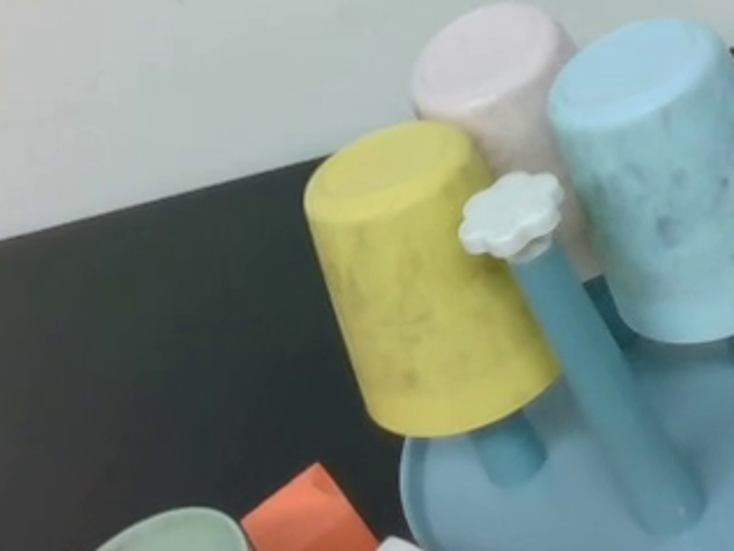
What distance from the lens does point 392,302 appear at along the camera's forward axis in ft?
1.317

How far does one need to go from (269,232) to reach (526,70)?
295 millimetres

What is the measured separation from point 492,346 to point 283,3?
32.2 cm

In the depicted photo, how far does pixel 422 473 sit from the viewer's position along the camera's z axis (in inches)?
19.32

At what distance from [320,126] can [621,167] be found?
35.9 cm

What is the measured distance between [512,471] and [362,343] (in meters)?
0.078

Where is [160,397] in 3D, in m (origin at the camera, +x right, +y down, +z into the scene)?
(-0.090, 0.053, 0.629)

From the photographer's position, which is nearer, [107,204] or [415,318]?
[415,318]

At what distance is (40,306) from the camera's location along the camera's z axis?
0.746 metres

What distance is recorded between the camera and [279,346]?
0.614 m

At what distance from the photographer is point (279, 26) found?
686 millimetres

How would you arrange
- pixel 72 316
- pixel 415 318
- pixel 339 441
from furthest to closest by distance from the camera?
pixel 72 316, pixel 339 441, pixel 415 318

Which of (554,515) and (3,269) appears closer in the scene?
(554,515)

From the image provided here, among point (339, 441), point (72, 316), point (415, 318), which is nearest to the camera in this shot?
point (415, 318)

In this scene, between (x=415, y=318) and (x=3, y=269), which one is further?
(x=3, y=269)

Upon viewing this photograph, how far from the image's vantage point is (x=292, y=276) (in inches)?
25.64

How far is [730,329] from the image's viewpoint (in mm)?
401

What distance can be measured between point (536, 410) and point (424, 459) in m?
0.043

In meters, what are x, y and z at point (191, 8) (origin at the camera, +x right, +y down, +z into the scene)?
(-0.087, -0.133, 0.694)

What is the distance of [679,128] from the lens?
1.218ft

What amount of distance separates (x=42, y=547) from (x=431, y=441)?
18.6 centimetres

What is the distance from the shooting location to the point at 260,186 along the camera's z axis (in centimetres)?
73.2

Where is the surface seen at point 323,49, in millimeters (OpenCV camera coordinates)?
(-22, -112, 687)
